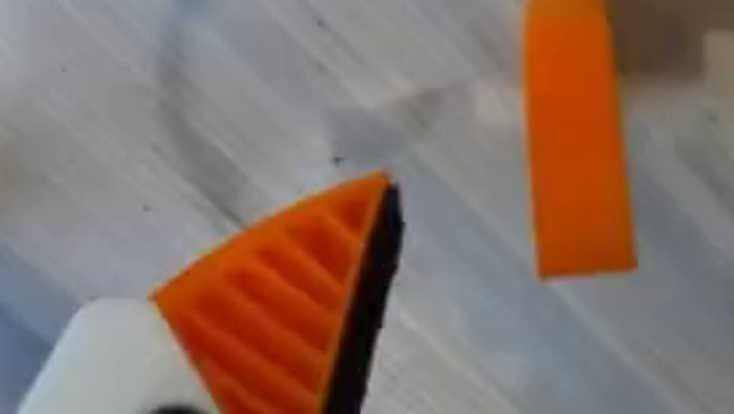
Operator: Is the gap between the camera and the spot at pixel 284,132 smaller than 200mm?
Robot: No
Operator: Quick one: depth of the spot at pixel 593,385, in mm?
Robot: 306mm
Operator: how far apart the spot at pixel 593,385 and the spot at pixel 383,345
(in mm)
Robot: 68mm
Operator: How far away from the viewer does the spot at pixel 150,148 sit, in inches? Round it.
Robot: 12in
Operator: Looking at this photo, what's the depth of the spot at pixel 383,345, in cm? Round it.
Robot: 31cm
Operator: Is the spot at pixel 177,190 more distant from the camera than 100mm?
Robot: Yes
